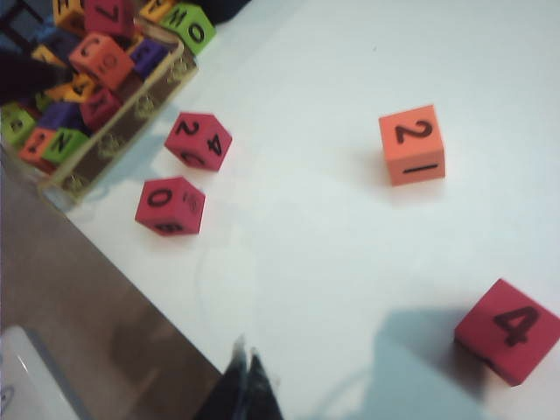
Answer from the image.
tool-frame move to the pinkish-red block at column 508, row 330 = Right: 15.7 centimeters / down: 12.9 centimeters / forward: 12.8 centimeters.
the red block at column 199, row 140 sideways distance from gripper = Left: 9.7 centimeters.
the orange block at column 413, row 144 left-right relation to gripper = Right.
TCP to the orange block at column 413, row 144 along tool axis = 27.2 centimeters.
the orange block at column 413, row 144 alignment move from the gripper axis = Right: 11.7 centimeters / down: 5.5 centimeters.
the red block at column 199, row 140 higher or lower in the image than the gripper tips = Higher.
